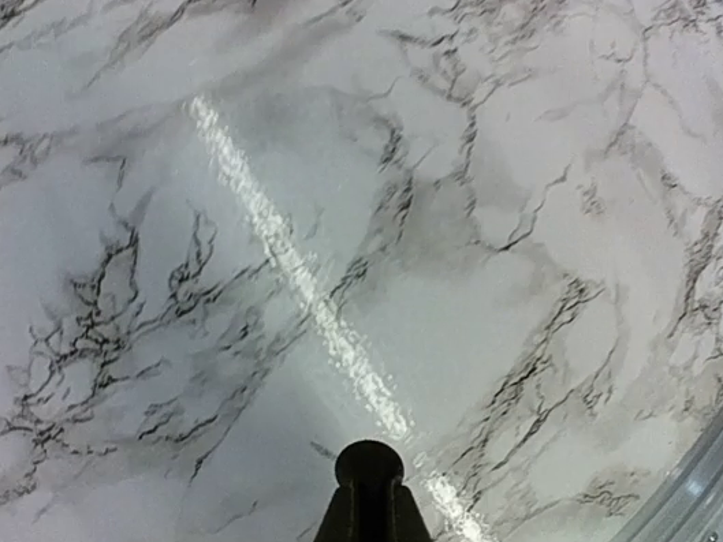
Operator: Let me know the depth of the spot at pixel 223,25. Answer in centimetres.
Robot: approx. 15.9 cm
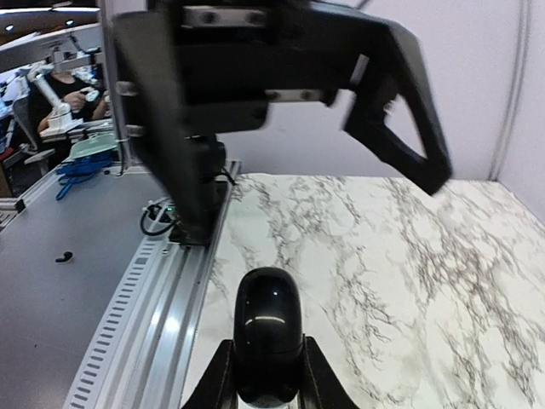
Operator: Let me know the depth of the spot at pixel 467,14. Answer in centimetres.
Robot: approx. 48.6 cm
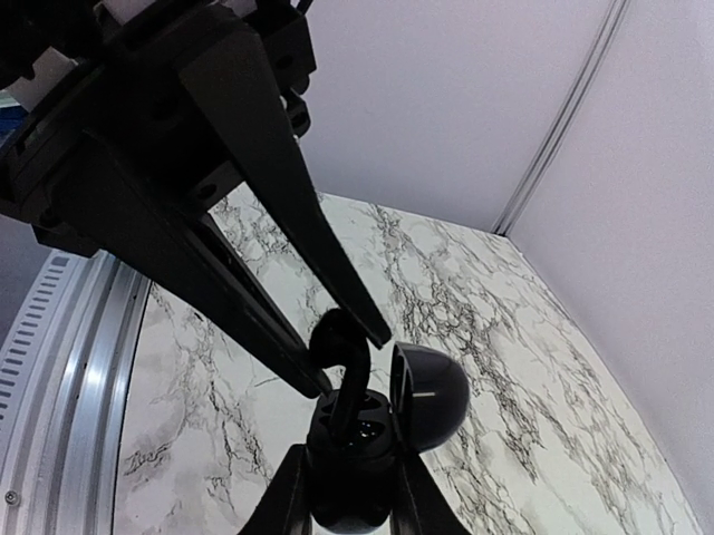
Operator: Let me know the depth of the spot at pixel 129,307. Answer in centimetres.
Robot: approx. 33.6 cm
